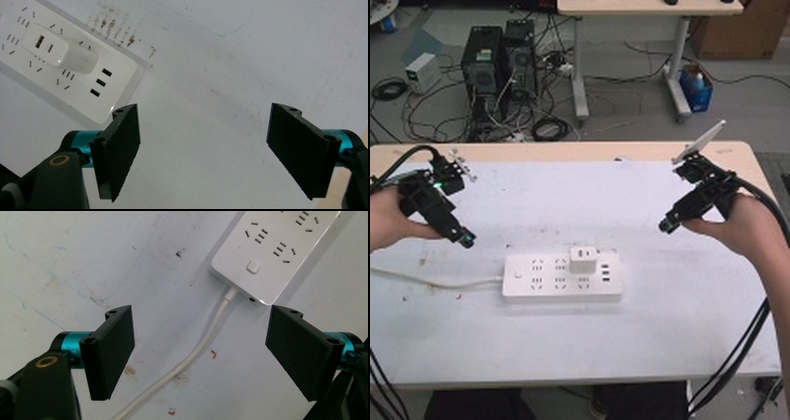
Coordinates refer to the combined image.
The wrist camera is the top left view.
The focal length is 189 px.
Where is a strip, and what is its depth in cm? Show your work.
Pixel: (113, 91)
Endpoints: (39, 84), (75, 25)
Apparent size = sqrt((75 - 39)^2 + (84 - 25)^2) = 69 px
True size ≈ 8.4 cm
Distance from the camera = focal length * true size / apparent size = 189 * 8.4 / 69 = 23.0 cm
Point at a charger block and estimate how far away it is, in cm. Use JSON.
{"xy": [58, 54], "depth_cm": 17.9}
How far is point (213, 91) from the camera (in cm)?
24.1
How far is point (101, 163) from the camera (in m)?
0.07
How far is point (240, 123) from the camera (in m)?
0.24
